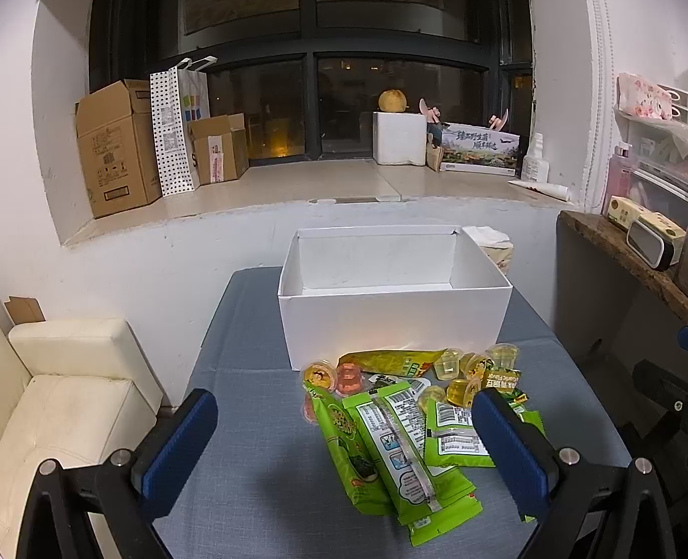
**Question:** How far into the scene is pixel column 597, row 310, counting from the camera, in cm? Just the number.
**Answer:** 90.1

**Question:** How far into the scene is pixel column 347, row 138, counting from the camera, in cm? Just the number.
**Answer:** 108.9

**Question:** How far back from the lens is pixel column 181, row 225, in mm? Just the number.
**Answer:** 611

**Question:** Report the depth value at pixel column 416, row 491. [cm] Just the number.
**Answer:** 22.2

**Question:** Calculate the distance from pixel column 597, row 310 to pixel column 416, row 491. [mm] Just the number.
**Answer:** 1153

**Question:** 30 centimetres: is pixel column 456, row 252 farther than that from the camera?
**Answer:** Yep

